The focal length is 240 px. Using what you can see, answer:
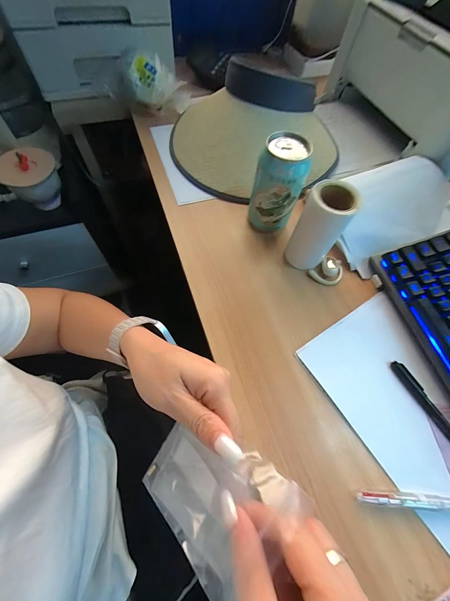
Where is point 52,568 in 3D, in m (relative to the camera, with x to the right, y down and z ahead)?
(-0.131, 0.202, 0.183)

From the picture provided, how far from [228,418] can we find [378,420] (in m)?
0.196

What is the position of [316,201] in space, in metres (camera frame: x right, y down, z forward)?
(0.099, -0.107, 0.262)

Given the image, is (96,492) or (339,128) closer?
(96,492)

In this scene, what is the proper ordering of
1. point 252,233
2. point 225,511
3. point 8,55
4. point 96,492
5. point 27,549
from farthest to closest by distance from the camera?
point 8,55, point 252,233, point 96,492, point 27,549, point 225,511

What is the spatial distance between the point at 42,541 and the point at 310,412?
25.4 cm

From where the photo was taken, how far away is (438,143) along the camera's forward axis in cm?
39.3

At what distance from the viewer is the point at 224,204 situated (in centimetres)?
39.7

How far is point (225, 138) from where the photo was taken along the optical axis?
38.3 centimetres

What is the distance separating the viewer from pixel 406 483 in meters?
0.240

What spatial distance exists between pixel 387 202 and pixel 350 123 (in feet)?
0.833

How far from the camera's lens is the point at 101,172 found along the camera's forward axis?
609 mm

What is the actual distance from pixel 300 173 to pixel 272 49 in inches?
23.89

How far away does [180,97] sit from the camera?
1.502 ft

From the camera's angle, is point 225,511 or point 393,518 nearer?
point 225,511

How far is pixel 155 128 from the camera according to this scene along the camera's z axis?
0.460 meters

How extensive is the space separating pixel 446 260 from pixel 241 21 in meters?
0.743

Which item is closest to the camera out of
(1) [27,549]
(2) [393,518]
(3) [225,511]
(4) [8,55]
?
(3) [225,511]

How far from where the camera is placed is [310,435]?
257mm

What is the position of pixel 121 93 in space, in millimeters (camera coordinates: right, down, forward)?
(-198, -397, 464)

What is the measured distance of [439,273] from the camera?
0.298 m

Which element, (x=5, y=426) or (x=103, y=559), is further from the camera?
(x=103, y=559)

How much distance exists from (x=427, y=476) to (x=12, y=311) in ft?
1.464
